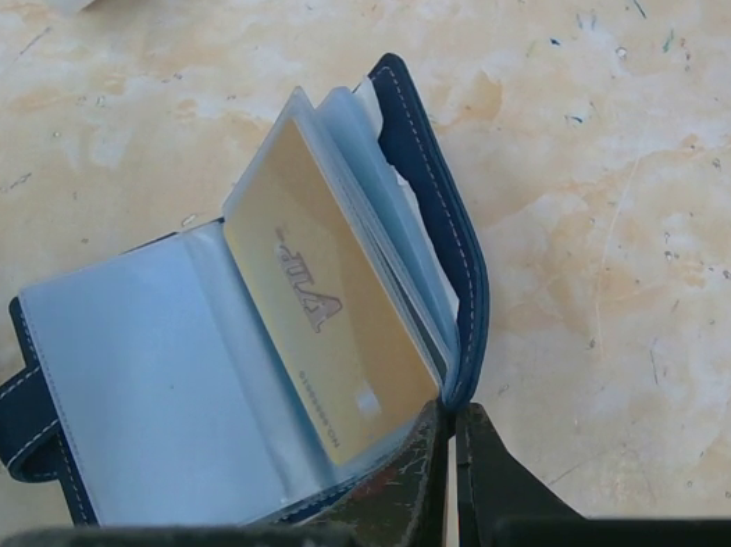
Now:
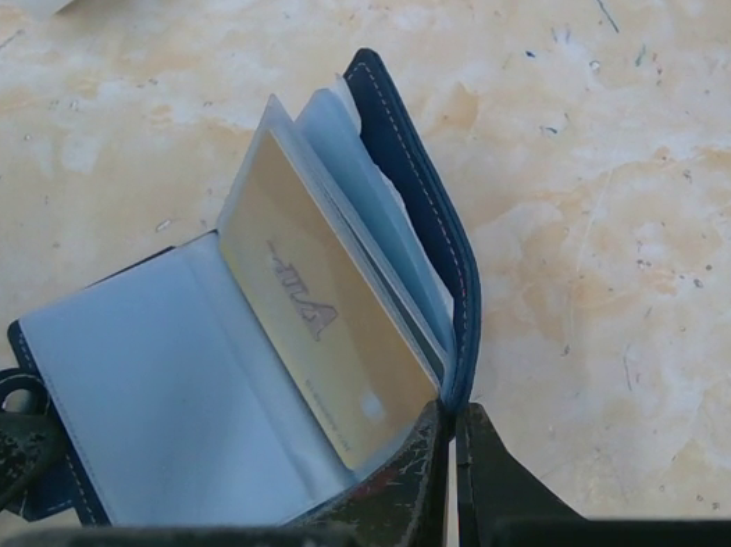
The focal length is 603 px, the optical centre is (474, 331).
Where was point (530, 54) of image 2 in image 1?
[554, 42]
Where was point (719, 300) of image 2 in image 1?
out of view
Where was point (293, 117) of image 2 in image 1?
[316, 109]
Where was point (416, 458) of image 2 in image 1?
on the gripper
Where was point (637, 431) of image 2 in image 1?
[664, 425]
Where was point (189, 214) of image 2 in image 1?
[214, 208]
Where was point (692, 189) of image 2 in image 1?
[722, 178]
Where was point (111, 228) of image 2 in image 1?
[138, 223]
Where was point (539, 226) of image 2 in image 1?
[564, 218]
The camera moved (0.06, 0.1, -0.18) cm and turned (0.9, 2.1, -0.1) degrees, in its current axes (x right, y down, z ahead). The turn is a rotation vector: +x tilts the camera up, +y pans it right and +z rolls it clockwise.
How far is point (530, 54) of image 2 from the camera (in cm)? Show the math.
In image 1: (554, 42)
Lens distortion: small
Corrected for the turn = (554, 42) rotated by (-0.9, -2.1, 0.1) degrees = (532, 55)
Shift in x = 532 - 530 = 2 px, too small to triangulate
Depth ≈ 23.3 cm
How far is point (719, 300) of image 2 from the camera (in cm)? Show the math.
In image 1: out of view, so can't triangulate
Depth ≈ 21.2 cm
